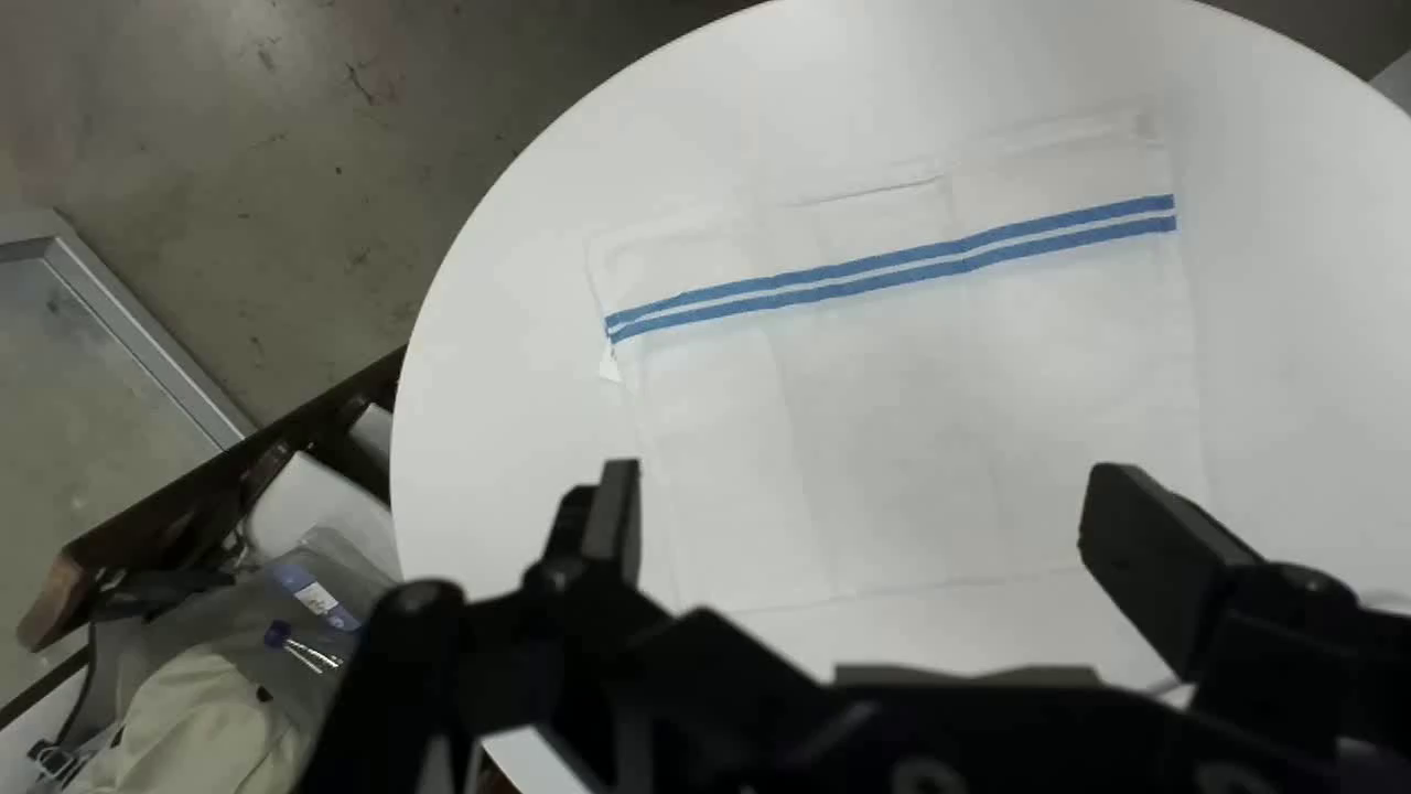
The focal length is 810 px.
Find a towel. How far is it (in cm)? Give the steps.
Position in the image: (904, 338)
Edges: (642, 448), (1190, 311)
Apparent span = sqrt((1190 - 642)^2 + (448 - 311)^2) = 565 px
Actual span ≈ 41.4 cm
Distance from the camera = focal length * actual span / apparent span = 810 * 41.4 / 565 = 59.4 cm
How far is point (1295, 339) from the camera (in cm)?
54.4
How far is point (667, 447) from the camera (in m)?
0.67
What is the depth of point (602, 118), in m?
0.59
